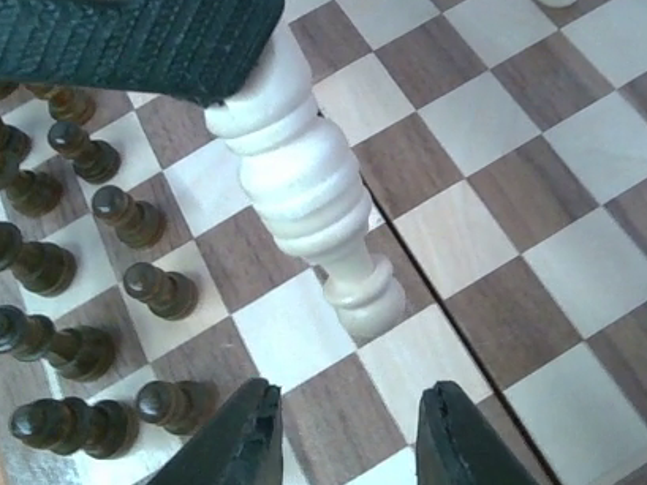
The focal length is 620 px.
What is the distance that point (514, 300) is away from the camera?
0.184m

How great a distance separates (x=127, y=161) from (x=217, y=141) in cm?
3.5

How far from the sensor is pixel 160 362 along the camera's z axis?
0.201 meters

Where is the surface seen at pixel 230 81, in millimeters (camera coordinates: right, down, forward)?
(-11, -19, 72)

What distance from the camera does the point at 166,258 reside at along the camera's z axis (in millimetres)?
212

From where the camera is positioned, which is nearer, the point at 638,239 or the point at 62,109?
the point at 638,239

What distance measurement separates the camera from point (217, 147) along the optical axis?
0.222 m

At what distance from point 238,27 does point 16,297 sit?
7.29 inches

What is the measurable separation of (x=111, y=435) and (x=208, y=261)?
59 millimetres

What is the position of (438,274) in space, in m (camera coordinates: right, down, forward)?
(0.036, 0.010, 0.191)

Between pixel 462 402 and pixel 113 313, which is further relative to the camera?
pixel 113 313

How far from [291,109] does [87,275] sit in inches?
6.36

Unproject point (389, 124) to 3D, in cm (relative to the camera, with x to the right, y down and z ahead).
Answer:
(2.3, -4.1, 21.1)

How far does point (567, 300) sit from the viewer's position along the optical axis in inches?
7.10

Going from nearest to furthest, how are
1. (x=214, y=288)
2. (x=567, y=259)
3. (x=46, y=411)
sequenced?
(x=46, y=411) → (x=567, y=259) → (x=214, y=288)

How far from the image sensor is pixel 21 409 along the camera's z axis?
0.161 metres

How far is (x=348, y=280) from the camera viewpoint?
0.094m

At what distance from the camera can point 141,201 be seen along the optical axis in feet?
0.707

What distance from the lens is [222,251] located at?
20.9cm

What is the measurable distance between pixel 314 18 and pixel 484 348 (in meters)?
0.138

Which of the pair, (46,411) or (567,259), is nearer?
(46,411)

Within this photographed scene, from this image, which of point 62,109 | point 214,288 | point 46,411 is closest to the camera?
point 46,411

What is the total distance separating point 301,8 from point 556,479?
0.601 feet
